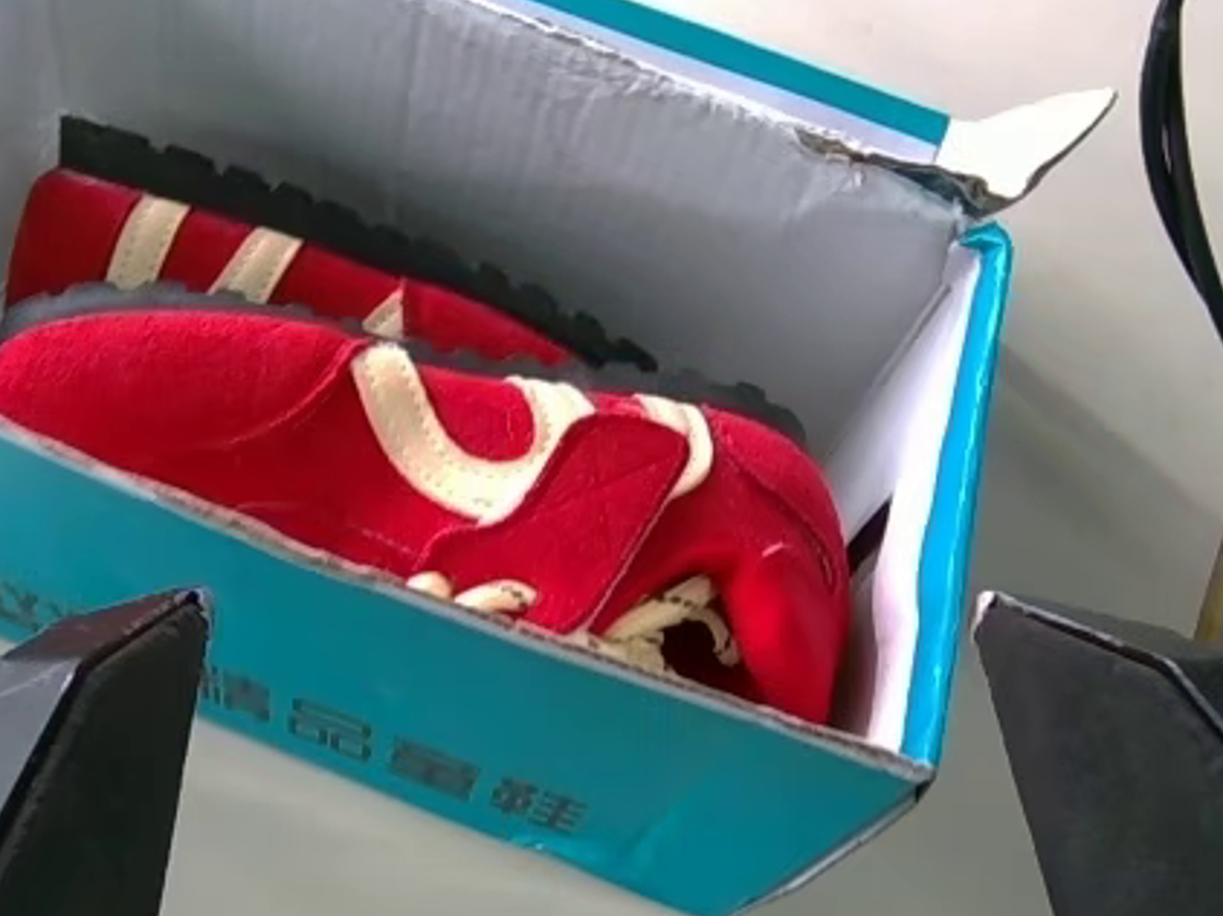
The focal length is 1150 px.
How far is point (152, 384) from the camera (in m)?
0.173
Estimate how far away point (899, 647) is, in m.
0.168
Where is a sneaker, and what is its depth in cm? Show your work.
Pixel: (659, 529)
Endpoints: (10, 328), (848, 591)
Apparent span = √((848 - 10)² + (591 - 328)²) = 878 px
True span ≈ 13.9 cm
Depth = focal length · true span / apparent span = 1150 · 13.9 / 878 = 18.2 cm
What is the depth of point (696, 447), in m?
0.181
